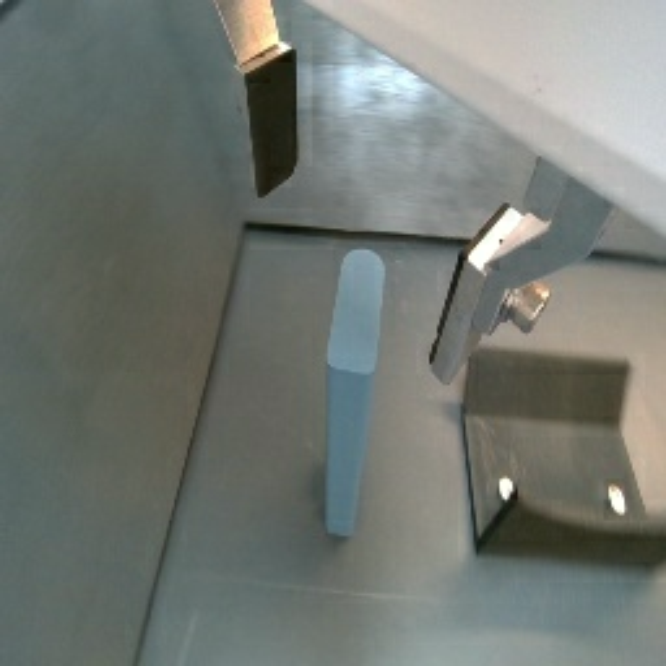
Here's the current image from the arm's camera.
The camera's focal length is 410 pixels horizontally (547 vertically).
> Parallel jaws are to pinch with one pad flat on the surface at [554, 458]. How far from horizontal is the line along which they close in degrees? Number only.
90
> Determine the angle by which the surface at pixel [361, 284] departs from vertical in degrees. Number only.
89
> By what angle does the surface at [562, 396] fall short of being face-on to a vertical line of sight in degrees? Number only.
50
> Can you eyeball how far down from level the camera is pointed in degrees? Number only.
52
